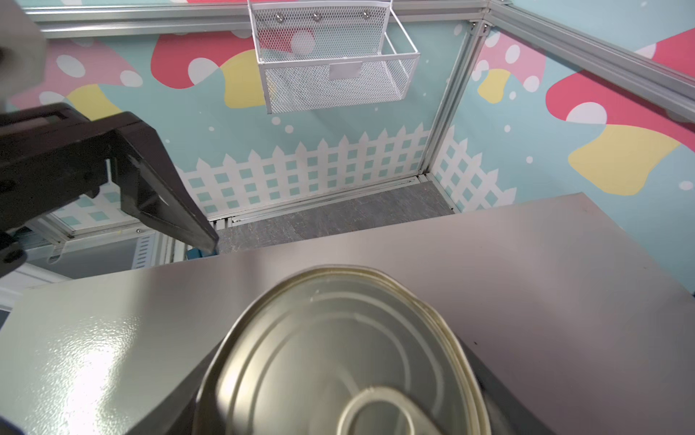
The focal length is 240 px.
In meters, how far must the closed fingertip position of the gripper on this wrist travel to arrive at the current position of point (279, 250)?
0.132

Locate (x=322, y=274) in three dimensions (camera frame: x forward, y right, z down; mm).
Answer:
(79, -6, 20)

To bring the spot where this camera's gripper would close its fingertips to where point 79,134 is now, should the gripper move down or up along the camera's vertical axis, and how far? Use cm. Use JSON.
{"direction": "up", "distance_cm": 8.6}

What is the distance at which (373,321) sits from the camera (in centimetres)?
7.2

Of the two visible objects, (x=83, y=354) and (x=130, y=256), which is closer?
(x=83, y=354)

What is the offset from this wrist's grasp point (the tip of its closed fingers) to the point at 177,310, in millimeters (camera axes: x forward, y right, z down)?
(86, -121, 21)

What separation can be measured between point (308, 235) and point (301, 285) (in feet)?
1.867

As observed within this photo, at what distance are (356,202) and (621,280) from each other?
54.9cm

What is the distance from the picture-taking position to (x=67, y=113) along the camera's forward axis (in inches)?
5.07

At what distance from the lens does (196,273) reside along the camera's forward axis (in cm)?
19.9

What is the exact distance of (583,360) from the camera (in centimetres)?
17.3

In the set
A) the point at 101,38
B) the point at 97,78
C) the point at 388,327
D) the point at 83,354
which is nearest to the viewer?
the point at 388,327

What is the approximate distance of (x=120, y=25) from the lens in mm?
361

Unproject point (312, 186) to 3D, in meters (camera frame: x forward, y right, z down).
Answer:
(0.759, -0.092, -0.061)

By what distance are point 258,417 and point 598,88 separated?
594 millimetres

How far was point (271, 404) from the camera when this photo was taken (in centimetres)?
6.3

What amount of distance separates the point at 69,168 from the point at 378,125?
628 millimetres

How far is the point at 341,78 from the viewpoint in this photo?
1.232ft

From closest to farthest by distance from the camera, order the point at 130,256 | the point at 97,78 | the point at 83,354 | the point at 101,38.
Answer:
the point at 83,354, the point at 101,38, the point at 97,78, the point at 130,256

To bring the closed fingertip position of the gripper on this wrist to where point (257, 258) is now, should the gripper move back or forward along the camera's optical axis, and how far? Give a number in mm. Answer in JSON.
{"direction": "forward", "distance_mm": 114}

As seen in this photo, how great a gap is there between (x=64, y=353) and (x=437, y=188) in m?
0.811

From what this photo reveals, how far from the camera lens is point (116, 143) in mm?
143

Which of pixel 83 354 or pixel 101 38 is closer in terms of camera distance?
pixel 83 354

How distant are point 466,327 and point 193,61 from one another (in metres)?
0.549

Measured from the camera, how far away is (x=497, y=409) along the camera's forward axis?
0.065 m

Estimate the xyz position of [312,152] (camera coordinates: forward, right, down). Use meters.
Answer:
(0.664, -0.080, -0.141)

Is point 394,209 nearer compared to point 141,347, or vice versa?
point 141,347
